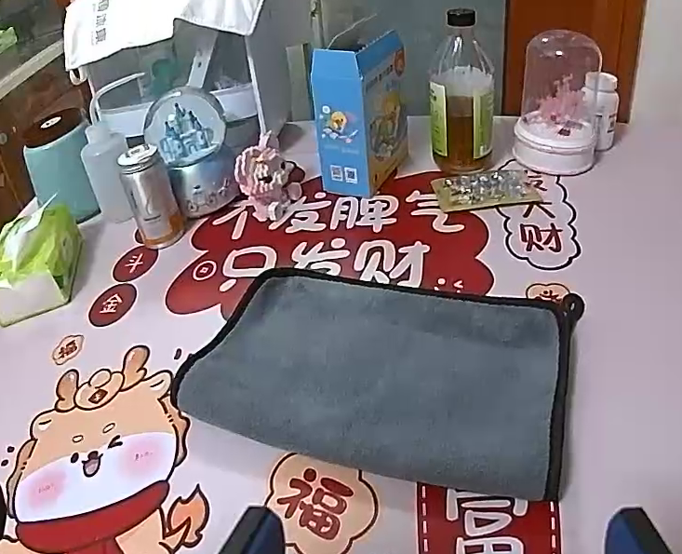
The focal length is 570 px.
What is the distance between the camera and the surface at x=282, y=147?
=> ~790 mm
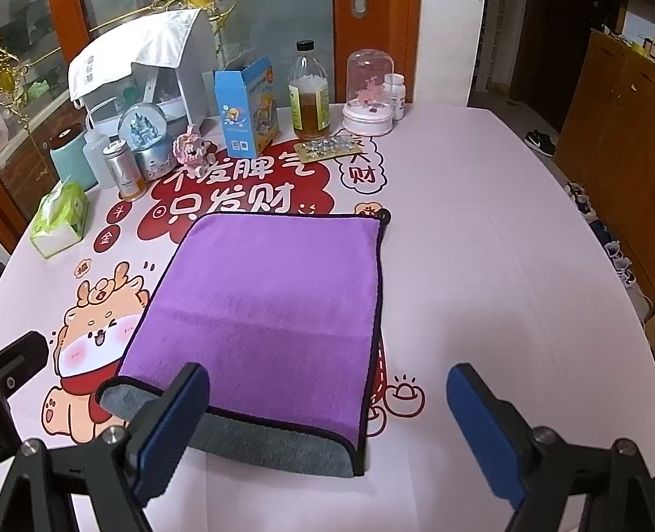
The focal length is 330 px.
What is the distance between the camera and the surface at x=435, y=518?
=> ~228 mm
